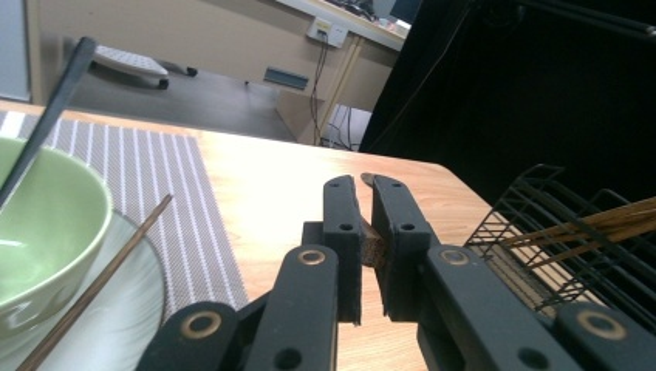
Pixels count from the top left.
The point at (x=290, y=326) is it farther from camera than the point at (x=123, y=105)? Answer yes or no.
no

What's the z-distance of the point at (x=440, y=45) from the camera, in centimeters?
138 cm

From the camera, how far is the point at (x=178, y=45), in centimeters?
127 cm

